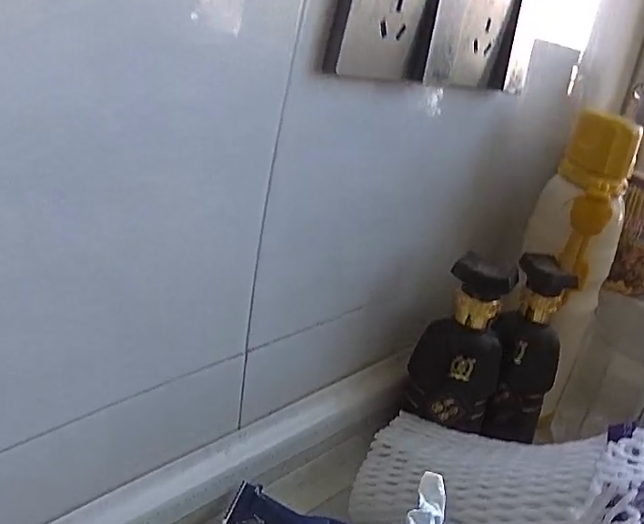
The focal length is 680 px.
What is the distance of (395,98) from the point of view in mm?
315

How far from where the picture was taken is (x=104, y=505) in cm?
26.2

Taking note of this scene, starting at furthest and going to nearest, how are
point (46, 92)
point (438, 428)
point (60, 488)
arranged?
point (438, 428), point (60, 488), point (46, 92)

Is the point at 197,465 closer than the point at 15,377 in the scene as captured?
No

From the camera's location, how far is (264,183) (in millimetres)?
276

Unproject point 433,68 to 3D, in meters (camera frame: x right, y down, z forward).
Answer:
(0.053, -0.099, 0.315)

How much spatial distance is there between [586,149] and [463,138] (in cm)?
8.8

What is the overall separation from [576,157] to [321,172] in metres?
0.194

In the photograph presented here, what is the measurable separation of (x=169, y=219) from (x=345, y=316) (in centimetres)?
14.1

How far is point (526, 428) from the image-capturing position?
40.1cm

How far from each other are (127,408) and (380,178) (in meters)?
0.168

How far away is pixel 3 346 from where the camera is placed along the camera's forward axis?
209mm

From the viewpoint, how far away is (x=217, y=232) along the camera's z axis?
267 mm

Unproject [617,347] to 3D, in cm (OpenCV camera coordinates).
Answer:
(22.0, 6.1, 44.5)

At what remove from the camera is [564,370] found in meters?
0.424

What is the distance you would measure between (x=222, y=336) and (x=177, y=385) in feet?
0.100

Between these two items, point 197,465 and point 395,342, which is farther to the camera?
point 395,342

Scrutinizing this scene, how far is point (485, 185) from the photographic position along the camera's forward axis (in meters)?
0.411

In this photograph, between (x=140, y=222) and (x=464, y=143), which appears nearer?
(x=140, y=222)

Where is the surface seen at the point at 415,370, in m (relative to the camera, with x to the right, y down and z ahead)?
(0.055, 0.065, 0.379)

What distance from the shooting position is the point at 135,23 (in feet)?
0.659

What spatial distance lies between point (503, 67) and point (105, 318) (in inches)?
10.19

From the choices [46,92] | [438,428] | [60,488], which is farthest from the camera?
[438,428]
